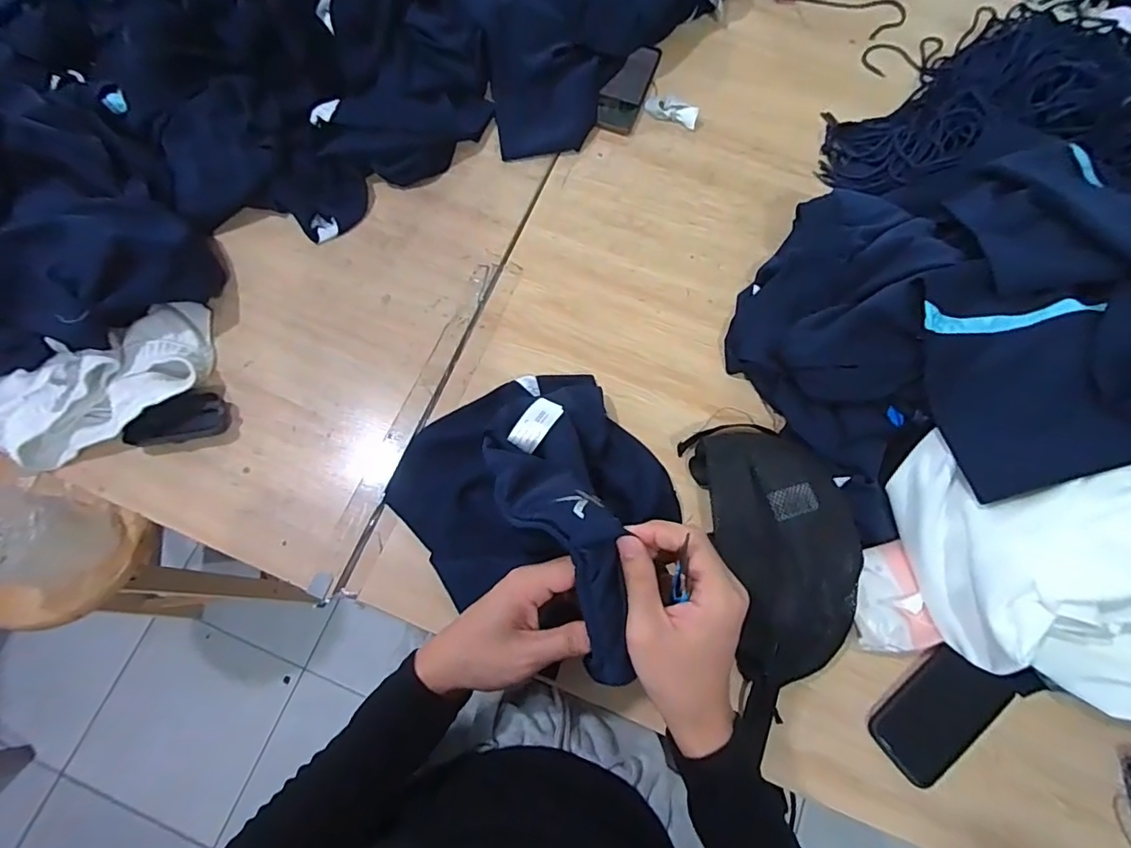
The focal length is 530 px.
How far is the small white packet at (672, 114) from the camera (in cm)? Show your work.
Edges: (646, 101), (698, 119)
True span across the view: about 7.9 cm
Apparent span = sqrt((698 - 646)^2 + (119 - 101)^2) = 55 px
Depth = focal length * true span / apparent span = 530 * 7.9 / 55 = 76.1 cm
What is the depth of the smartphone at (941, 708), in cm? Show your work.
Edges: (1011, 678), (910, 782)
True span across the view: about 15.0 cm
Apparent span = sqrt((1011 - 910)^2 + (782 - 678)^2) = 145 px
Depth = focal length * true span / apparent span = 530 * 15.0 / 145 = 54.8 cm
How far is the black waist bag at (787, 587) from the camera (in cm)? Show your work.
Edges: (681, 442), (758, 764)
True span across the view: about 35.2 cm
Apparent span = sqrt((758 - 681)^2 + (764 - 442)^2) = 331 px
Depth = focal length * true span / apparent span = 530 * 35.2 / 331 = 56.4 cm
